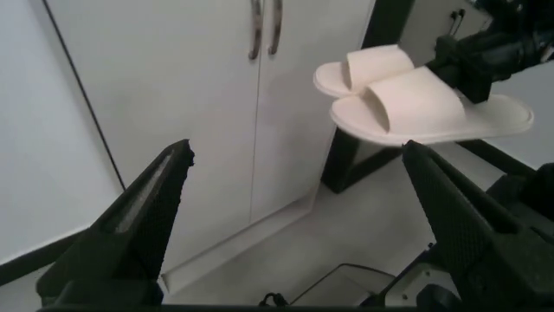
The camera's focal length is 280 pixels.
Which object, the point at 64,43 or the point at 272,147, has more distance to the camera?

point at 272,147

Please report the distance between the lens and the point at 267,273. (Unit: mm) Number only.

773

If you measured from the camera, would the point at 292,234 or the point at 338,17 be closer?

point at 338,17

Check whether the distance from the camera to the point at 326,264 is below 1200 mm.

yes

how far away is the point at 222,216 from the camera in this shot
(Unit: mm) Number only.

604

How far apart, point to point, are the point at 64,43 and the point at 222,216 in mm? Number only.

429

